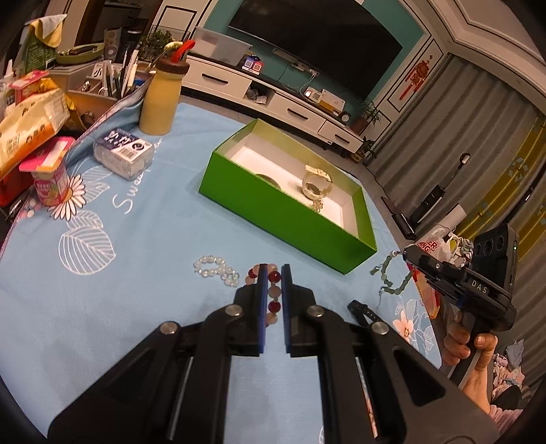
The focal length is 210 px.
**Question:** Camera distance of pixel [311, 294] in cm? Return JSON.
**Answer:** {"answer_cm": 9}

**Question:** How much distance separates the camera from pixel [224, 113] in cm? Return JSON.
**Answer:** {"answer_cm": 157}

**Question:** Any idea how far pixel [255, 292] is from pixel [320, 121] in cm? Return JSON.
**Answer:** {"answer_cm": 211}

**Question:** Please verify whether the lens is less than 280 cm from pixel [320, 121]. Return JSON.
**Answer:** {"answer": true}

**Question:** Looking at this photo, is pixel [240, 39] or pixel [347, 165] farther from where the picture was taken? Return JSON.
**Answer:** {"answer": "pixel [347, 165]"}

